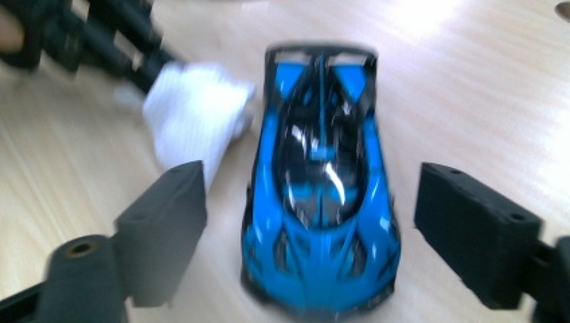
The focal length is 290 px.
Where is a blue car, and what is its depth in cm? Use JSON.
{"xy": [321, 248], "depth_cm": 11.8}
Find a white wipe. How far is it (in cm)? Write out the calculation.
Pixel: (196, 100)
Opposite edges: (148, 92), (230, 139)
Size in pixels = sqrt((230 - 148)**2 + (139 - 92)**2) = 95 px
Real size ~ 5.0 cm
Distance = focal length * real size / size in pixels = 290 * 5.0 / 95 = 15.3 cm
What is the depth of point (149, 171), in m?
0.168
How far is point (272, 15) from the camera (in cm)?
26.6
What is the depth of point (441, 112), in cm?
19.3
